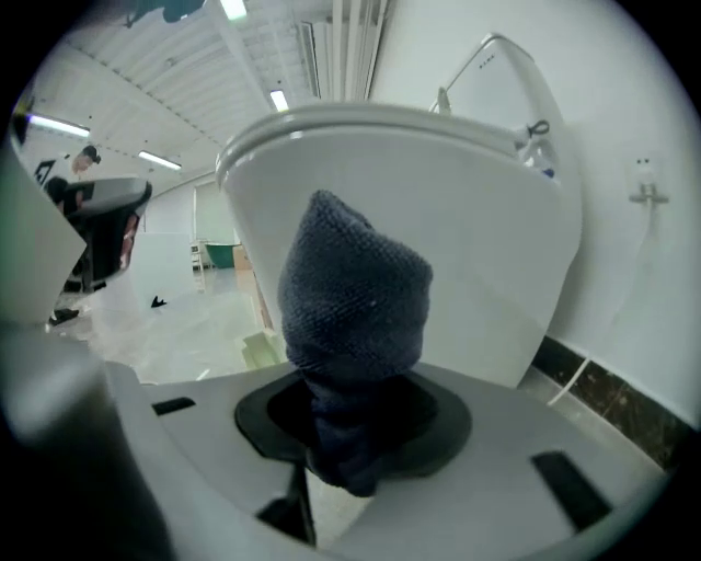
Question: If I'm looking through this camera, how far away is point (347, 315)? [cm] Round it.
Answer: Roughly 7cm.

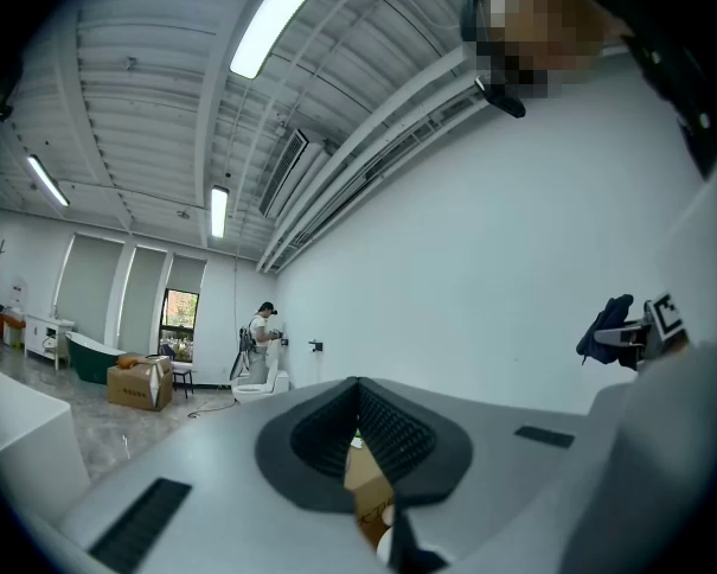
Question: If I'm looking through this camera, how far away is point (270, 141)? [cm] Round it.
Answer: Roughly 131cm.

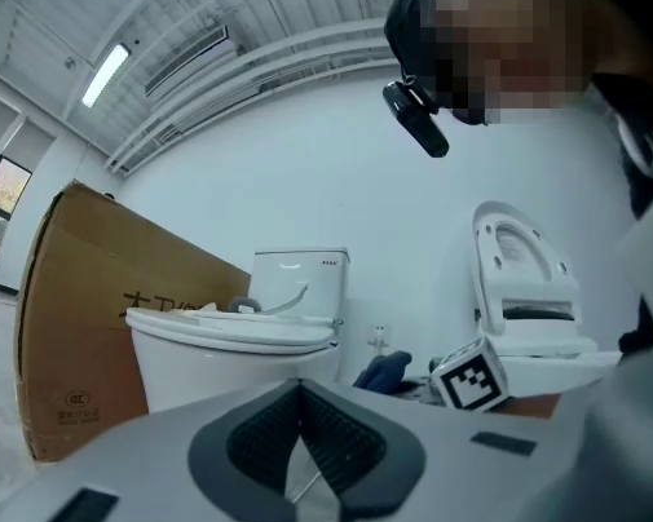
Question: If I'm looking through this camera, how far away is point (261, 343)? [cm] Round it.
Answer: Roughly 21cm.

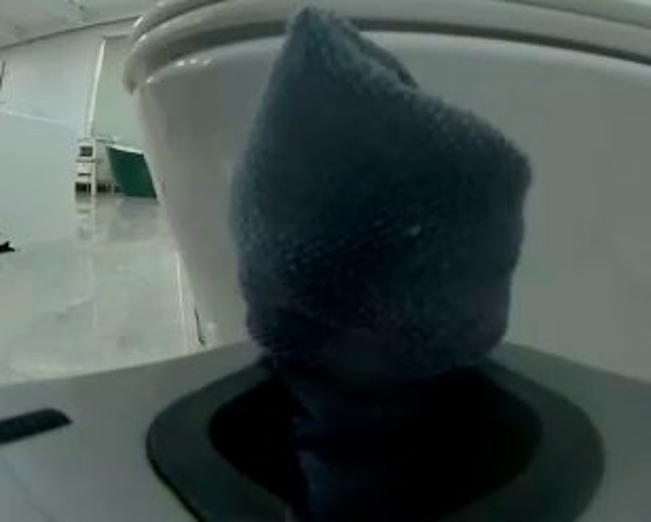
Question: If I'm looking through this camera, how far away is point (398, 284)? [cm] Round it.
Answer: Roughly 7cm.

